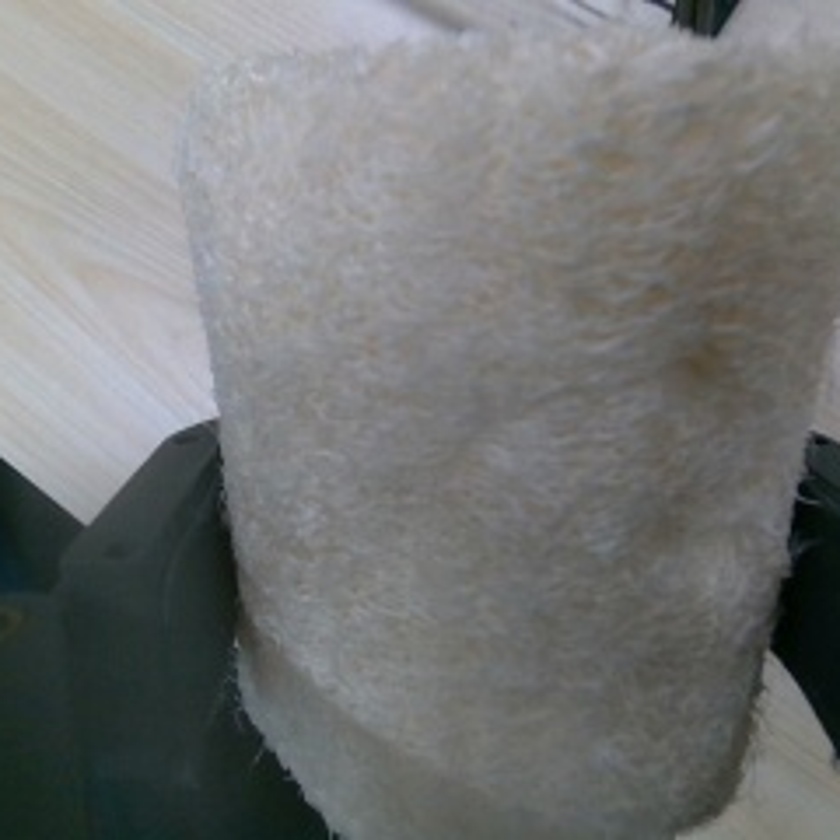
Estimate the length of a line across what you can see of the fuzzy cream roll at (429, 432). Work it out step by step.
True span ≈ 5.2 cm
Endpoints: (222, 432), (806, 432)
Span in the image = 806 - 222 = 584 px
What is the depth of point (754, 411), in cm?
6.1
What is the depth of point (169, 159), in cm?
21.2
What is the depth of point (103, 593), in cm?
6.6
